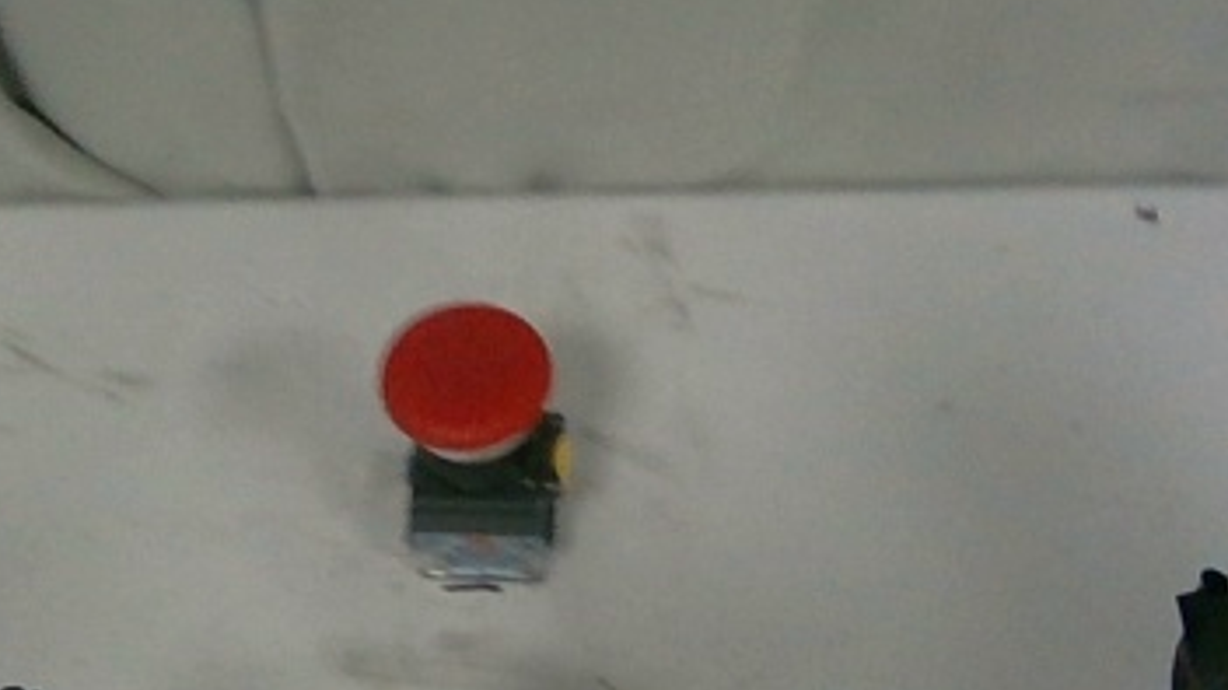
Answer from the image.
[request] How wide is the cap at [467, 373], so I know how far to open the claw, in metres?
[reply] about 0.037 metres
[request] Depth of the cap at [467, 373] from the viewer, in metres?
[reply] about 0.307 metres
